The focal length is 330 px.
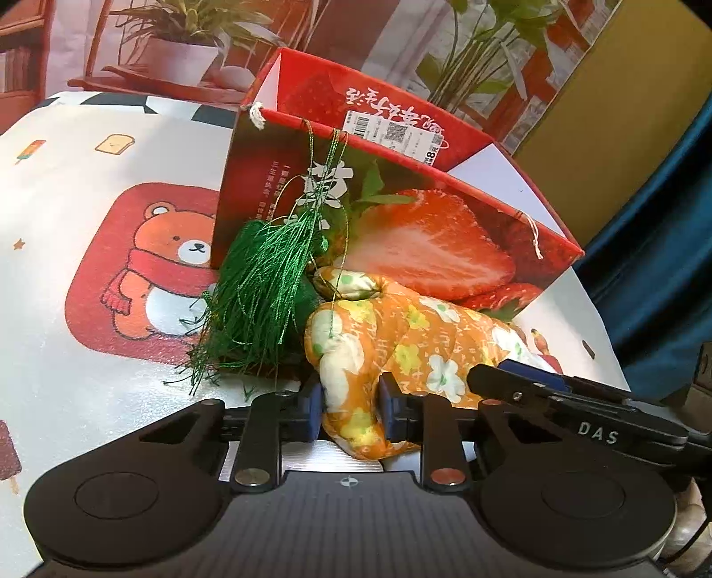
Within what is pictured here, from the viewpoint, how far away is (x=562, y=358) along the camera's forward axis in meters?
0.349

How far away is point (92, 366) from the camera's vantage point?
14.5cm

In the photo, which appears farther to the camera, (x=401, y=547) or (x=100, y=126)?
(x=100, y=126)

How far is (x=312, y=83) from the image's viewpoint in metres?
0.308

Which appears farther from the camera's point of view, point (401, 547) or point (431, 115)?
point (431, 115)

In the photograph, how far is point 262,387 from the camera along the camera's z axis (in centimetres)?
18.9

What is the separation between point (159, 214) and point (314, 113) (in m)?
0.209

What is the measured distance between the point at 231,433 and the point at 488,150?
425mm

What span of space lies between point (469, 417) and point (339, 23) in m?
0.585

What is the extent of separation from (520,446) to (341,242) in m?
0.175

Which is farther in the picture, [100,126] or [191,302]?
[100,126]

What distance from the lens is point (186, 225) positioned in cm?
24.0

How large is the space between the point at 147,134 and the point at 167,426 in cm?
36.1

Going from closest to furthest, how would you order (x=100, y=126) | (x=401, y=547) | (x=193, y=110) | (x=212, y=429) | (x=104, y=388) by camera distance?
(x=401, y=547), (x=212, y=429), (x=104, y=388), (x=100, y=126), (x=193, y=110)

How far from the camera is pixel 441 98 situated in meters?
0.527

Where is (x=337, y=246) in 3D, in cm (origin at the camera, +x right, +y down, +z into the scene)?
(-0.9, -3.3, 22.0)

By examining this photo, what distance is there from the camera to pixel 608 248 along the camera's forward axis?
57.7 cm

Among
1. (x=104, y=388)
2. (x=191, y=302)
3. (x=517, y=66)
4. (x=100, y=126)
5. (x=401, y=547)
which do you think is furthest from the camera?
(x=517, y=66)

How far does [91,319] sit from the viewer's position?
0.527 ft

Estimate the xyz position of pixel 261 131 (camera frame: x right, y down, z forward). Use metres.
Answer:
(-0.045, -0.085, 0.151)

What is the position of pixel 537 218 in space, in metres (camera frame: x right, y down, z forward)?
(0.189, -0.079, 0.290)

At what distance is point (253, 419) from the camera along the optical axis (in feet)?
0.273

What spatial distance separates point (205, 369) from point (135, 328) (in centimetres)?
5.3
